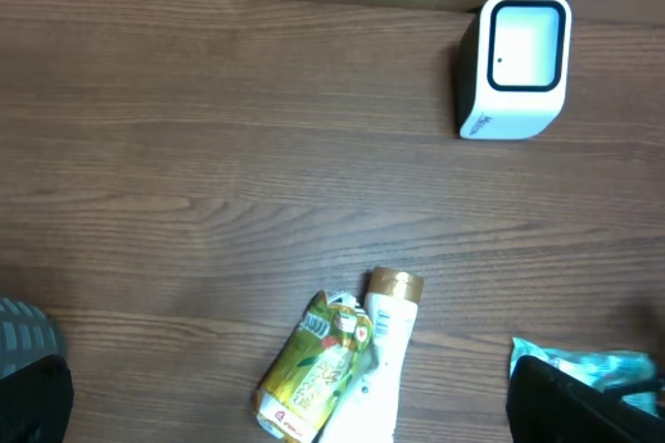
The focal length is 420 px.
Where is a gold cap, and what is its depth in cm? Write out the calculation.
Location: (393, 283)
Edges: (371, 277), (422, 290)
Apparent size = √((422 - 371)² + (290 - 277)²) = 53 px
Actual size ≈ 4.8 cm
Distance from the camera = focal length · actual size / apparent size = 420 · 4.8 / 53 = 38.0 cm
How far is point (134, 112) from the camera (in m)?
0.461
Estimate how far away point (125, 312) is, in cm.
41.5
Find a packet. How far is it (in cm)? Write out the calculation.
Location: (302, 387)
Edges: (273, 435), (355, 300)
Apparent size = √((355 - 273)² + (435 - 300)²) = 158 px
Actual size ≈ 13.7 cm
Distance from the camera = focal length · actual size / apparent size = 420 · 13.7 / 158 = 36.4 cm
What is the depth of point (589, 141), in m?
0.461
